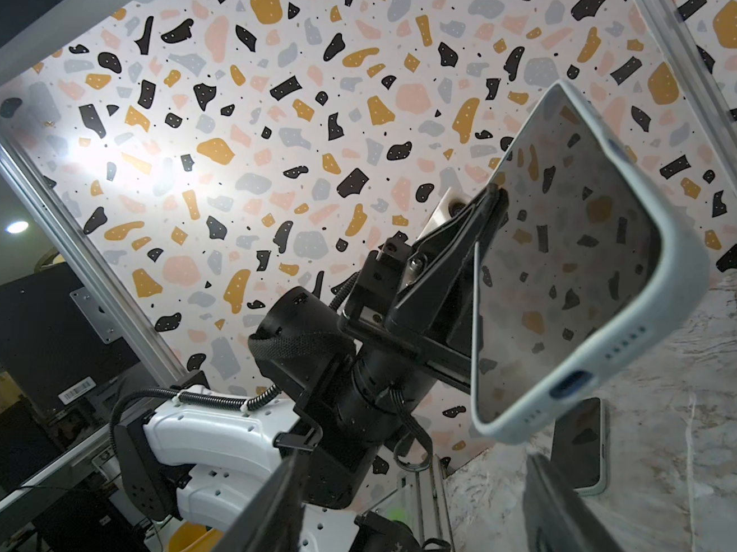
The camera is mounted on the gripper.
Prompt: Please report the distance between the lens and the raised phone case at (683, 276).
Response: ~6.2 cm

Prompt: camera to the surface at (228, 374) distance pls
Response: ~73.2 cm

Prompt: If you measured straight from the raised phone case at (683, 276) to the surface at (682, 26) with a ruler, what would you get?
Response: ~78.7 cm

Prompt: Which lies at a shorter distance from the camera: the surface at (557, 149) or the surface at (343, 139)?
Response: the surface at (557, 149)

Prompt: Estimate how far from the lens the surface at (160, 405) is.
Response: ~41.5 cm

Prompt: Depth-wise, which is further back, the surface at (213, 235) or the surface at (589, 193)?
Response: the surface at (213, 235)

Prompt: What is the distance between the camera and the surface at (682, 26)?
Response: ~55.5 cm

